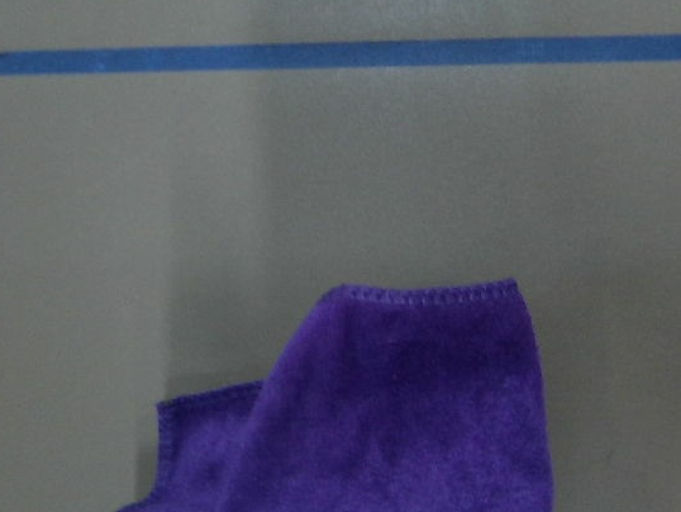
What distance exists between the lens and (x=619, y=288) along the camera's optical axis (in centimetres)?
21.3

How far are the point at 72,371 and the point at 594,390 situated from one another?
0.199 meters

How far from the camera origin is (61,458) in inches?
9.05

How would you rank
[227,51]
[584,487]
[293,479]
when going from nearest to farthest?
[293,479]
[584,487]
[227,51]

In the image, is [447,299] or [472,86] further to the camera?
[472,86]

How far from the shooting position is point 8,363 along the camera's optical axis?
0.234 m

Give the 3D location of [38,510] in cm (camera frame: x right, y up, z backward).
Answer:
(-11.8, -10.0, -22.9)

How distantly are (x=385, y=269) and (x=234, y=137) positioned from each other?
78 mm

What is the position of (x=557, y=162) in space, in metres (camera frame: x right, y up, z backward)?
(0.081, 0.035, -0.218)

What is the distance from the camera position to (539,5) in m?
0.222

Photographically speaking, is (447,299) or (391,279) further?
(391,279)

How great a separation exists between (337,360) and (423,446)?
0.039 m

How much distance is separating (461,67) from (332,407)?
13.5 cm

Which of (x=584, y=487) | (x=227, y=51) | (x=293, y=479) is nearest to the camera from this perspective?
(x=293, y=479)

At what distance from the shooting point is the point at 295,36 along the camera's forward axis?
0.756ft

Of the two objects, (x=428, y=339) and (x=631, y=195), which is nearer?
(x=428, y=339)

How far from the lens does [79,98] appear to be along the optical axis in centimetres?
23.8

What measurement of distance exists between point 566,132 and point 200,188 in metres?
0.141

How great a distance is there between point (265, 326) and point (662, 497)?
0.519 feet

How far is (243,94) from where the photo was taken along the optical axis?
23.1 centimetres

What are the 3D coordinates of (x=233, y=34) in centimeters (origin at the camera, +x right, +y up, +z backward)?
(-4.2, 8.7, -23.3)

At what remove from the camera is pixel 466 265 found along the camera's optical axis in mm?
219

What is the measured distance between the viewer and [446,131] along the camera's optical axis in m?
0.223
